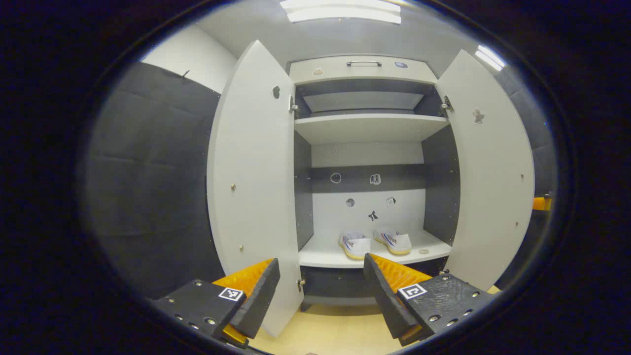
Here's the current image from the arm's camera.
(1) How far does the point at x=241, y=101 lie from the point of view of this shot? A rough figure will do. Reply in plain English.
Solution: Depth: 217 millimetres.
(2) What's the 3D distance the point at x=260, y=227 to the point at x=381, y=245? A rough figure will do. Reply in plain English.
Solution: About 430 millimetres apart.
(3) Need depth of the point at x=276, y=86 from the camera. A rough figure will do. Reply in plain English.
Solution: Maybe 339 millimetres.
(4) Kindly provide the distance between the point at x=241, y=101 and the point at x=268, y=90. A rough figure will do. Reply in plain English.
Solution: Approximately 122 millimetres.
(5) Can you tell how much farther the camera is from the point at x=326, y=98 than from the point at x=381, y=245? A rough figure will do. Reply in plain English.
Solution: I'd say 100 millimetres.
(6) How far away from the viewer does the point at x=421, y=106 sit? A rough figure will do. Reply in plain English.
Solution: Around 509 millimetres.
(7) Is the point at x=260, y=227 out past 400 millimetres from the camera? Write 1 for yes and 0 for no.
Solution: 0
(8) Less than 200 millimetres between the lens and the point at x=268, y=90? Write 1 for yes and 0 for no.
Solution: 0
